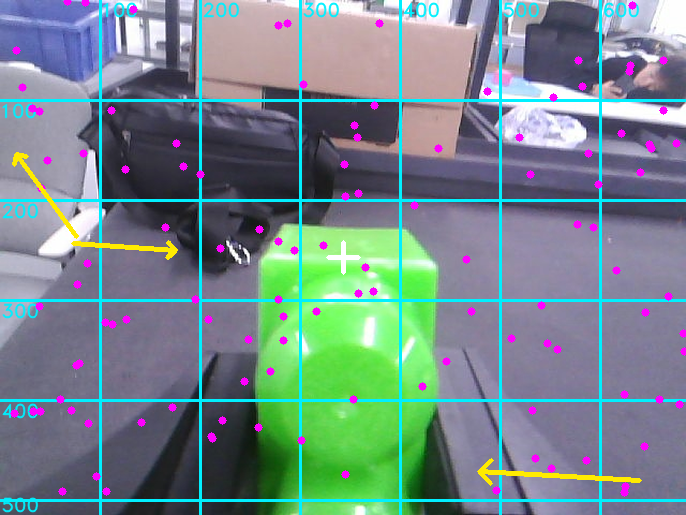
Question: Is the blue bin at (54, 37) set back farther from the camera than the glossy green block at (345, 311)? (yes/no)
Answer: Yes

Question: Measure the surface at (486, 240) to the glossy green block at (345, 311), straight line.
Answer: 30.5 inches

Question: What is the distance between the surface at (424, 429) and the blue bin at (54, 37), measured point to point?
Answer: 59.5 inches

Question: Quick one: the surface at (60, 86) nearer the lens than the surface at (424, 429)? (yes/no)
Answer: No

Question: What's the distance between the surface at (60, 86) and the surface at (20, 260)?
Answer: 15.7 inches

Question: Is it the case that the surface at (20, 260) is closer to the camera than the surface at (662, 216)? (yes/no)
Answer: No

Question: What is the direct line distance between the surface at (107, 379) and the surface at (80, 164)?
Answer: 30.2 inches

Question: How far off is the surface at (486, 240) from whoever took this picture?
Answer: 32.2 inches

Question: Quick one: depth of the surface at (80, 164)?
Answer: 43.9 inches

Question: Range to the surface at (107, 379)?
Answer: 18.8 inches

